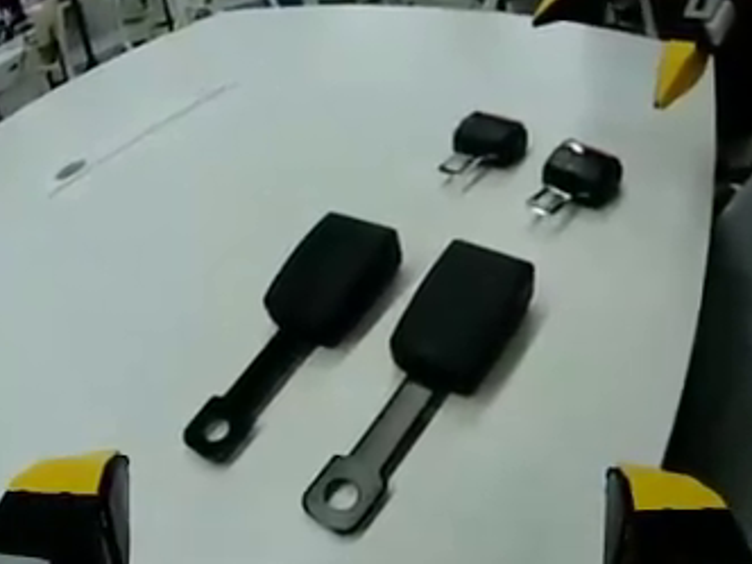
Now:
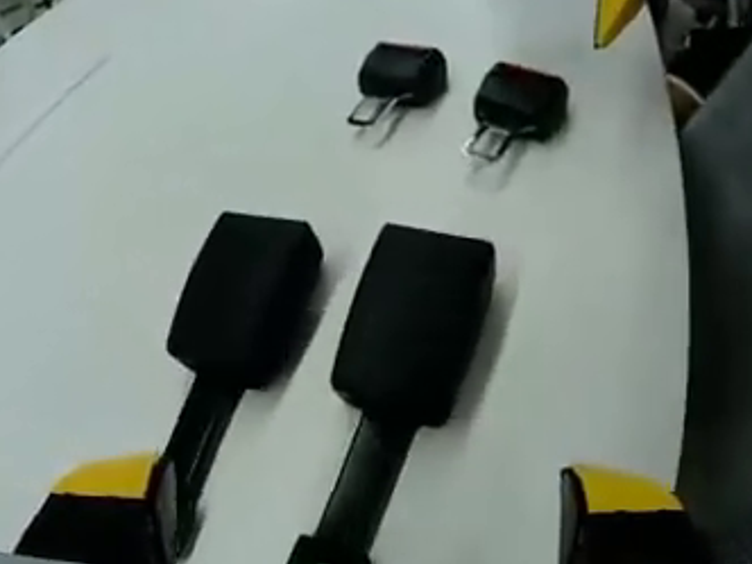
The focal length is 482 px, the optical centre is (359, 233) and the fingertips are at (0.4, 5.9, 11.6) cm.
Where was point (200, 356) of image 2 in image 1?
[287, 314]
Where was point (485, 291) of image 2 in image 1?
[523, 299]
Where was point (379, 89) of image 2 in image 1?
[469, 148]
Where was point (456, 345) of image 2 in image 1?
[492, 328]
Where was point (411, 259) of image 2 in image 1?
[468, 267]
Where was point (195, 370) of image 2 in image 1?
[280, 324]
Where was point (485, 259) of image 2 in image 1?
[527, 275]
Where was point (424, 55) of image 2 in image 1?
[511, 126]
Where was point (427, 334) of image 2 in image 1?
[472, 316]
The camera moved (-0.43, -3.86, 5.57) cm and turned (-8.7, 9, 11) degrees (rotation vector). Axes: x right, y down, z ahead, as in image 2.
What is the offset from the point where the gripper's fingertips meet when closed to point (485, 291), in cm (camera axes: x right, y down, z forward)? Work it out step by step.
Match in image 1: (523, 299)
Lens distortion: small
Without the rotation = (523, 299) rotated by (8.7, -9, -11) degrees = (444, 201)
Parallax in y = 201 − 291 = -90 px
Pixels from centre = 201 − 233 = -32 px
Depth = (focal length × move down − pixels from centre × move ahead) ÷ parallax = (482 × (-3.86) − (-32) × 5.57) ÷ (-90) = (-1860.52 − (-178.24)) ÷ (-90) = -1682.28 ÷ (-90) = 18.7 cm
Right of the camera = (x − centre x) × depth ÷ focal length = (485 − 359) × 18.7 ÷ 482 = 4.9 cm
Down from the camera = (y − centre y) × depth ÷ focal length = (291 − 233) × 18.7 ÷ 482 = 2.3 cm
Offset = (right, down, depth) − fingertips = (4.9, 2.3, 18.7) − (0.4, 5.9, 11.6) = (4.5, -3.6, 7.1) cm
Between the fingers? no
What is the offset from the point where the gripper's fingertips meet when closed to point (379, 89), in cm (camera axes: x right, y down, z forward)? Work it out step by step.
Match in image 1: (469, 148)
Lens distortion: small
Without the rotation = (469, 148) rotated by (8.7, -9, -11) degrees = (369, 60)
Parallax in y = 60 − 89 = -29 px
Pixels from centre = 60 − 233 = -173 px
Depth = (focal length × move down − pixels from centre × move ahead) ÷ parallax = (482 × (-3.86) − (-173) × 5.57) ÷ (-29) = (-1860.52 − (-963.61)) ÷ (-29) = -896.91 ÷ (-29) = 30.9 cm
Right of the camera ≈ 1.3 cm
Down from the camera ≈ -9.6 cm
Offset = (right, down, depth) − fingertips = (1.3, -9.6, 30.9) − (0.4, 5.9, 11.6) = (0.9, -15.5, 19.3) cm
Between the fingers? no
